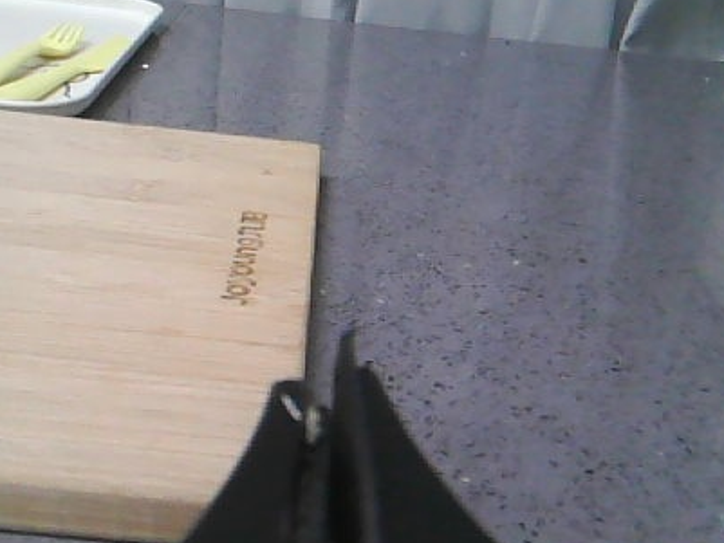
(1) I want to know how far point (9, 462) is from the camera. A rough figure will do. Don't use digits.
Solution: two hundred twelve millimetres
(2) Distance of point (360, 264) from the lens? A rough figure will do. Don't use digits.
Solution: three hundred fifty-seven millimetres
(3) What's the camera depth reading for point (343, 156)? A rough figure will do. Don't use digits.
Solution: four hundred sixty millimetres
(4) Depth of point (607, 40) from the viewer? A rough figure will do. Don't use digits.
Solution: seven hundred forty-nine millimetres
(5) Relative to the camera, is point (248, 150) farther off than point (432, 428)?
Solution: yes
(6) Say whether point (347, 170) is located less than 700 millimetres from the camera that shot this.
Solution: yes
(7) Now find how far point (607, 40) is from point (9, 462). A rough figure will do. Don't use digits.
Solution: six hundred fifty-five millimetres
